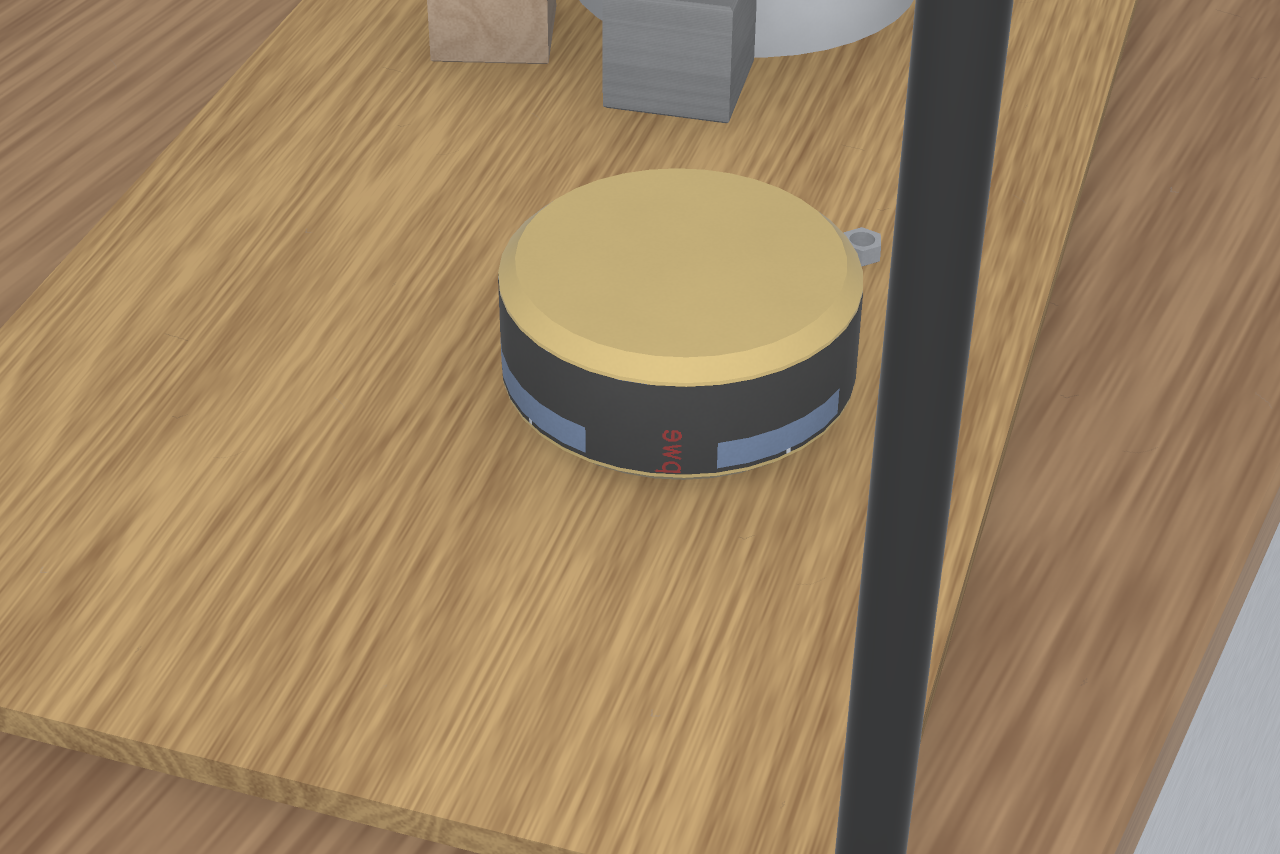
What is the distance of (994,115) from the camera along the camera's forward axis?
292 millimetres

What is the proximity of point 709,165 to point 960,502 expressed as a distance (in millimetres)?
151

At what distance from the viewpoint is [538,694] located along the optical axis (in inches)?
17.66

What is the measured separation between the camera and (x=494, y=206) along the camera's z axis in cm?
59.0

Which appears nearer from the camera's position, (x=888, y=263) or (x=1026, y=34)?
(x=888, y=263)

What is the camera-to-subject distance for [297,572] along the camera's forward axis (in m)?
0.477

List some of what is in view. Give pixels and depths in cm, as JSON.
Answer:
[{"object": "nut", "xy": [865, 245], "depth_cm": 57.4}]

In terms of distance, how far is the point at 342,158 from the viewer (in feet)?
1.994

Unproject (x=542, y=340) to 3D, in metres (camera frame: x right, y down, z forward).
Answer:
(-0.022, -0.019, 0.490)

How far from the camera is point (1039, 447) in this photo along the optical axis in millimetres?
524

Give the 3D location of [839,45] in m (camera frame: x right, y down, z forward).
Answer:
(0.060, -0.114, 0.659)

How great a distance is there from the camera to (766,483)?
1.644 feet

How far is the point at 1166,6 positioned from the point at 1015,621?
293 millimetres

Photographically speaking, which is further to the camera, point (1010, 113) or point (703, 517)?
point (1010, 113)

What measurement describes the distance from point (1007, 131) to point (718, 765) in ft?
0.840

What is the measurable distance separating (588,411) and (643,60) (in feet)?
0.526

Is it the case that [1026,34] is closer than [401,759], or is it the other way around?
[401,759]

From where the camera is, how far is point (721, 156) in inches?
24.01
